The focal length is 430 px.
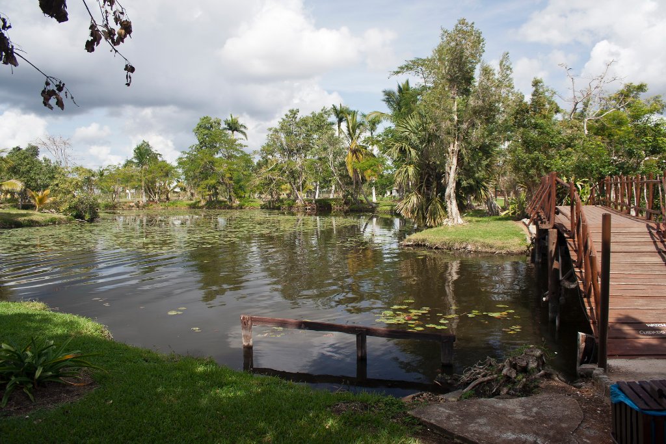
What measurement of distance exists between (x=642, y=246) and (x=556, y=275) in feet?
7.48

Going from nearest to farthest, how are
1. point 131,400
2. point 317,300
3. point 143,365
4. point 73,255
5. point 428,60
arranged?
point 131,400, point 143,365, point 317,300, point 73,255, point 428,60

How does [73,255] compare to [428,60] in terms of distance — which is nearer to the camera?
[73,255]

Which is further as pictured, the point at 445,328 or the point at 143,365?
the point at 445,328

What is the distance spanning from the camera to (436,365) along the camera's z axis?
9180mm

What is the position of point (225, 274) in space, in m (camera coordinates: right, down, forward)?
(-4.71, 2.31, 18.81)

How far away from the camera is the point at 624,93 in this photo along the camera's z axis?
106 ft

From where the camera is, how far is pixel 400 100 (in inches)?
1966

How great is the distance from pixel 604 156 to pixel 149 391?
24.9 m

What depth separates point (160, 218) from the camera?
5244 cm

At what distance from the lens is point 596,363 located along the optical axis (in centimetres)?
789

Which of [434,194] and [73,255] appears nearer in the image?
[73,255]

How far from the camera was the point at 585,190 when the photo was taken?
2533 centimetres

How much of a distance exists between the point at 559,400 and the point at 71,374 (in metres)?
7.37

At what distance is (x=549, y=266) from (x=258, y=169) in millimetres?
64500

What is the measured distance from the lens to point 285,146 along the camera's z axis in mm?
63438

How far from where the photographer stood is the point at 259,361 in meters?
9.52

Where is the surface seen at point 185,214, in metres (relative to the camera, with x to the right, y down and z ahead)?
(-20.83, -1.01, 60.50)

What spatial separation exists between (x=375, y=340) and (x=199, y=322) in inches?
198

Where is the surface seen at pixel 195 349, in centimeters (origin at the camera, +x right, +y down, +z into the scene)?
(-324, 300, 1012)

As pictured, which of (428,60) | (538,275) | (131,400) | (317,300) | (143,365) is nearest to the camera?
(131,400)

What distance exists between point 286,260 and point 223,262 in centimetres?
318

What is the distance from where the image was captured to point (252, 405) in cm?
602
